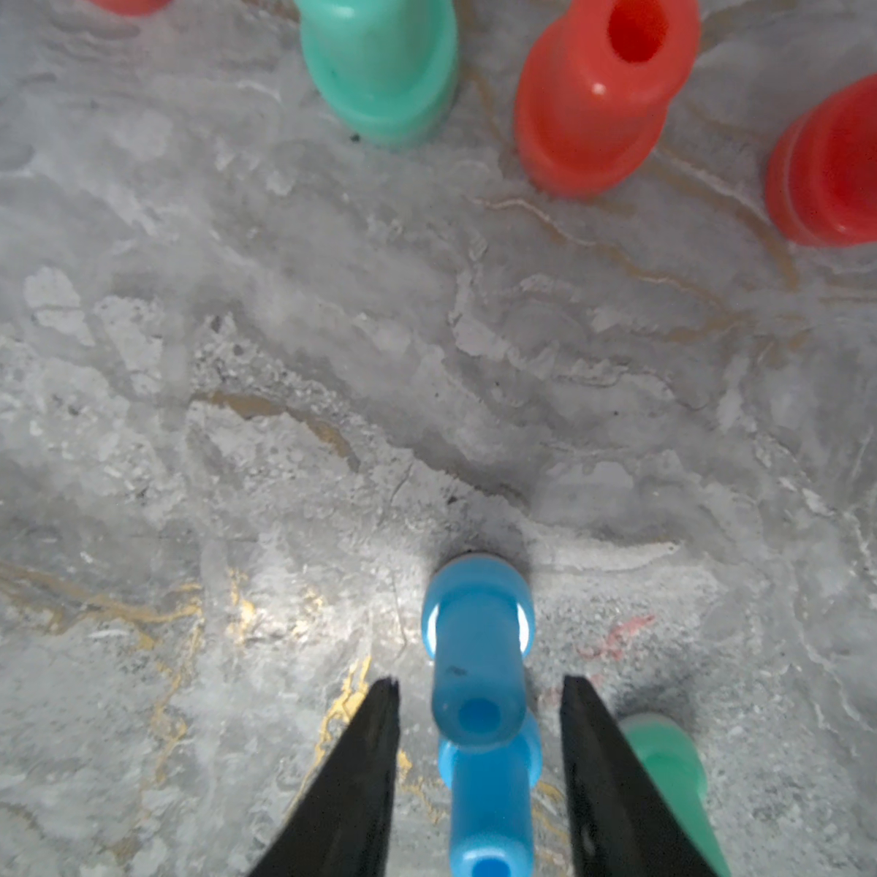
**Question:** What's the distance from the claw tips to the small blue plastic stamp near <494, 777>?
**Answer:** 24 mm

